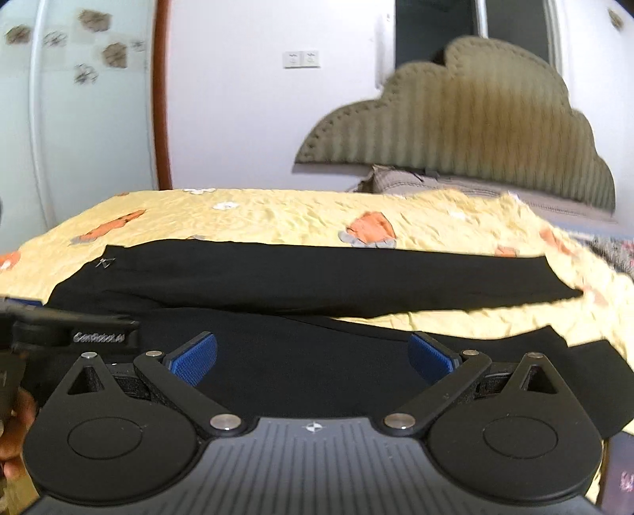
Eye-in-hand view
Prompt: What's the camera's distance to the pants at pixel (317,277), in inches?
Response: 15.0

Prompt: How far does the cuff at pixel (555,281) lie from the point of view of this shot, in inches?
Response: 15.1

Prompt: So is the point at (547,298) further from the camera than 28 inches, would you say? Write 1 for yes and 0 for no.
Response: 0

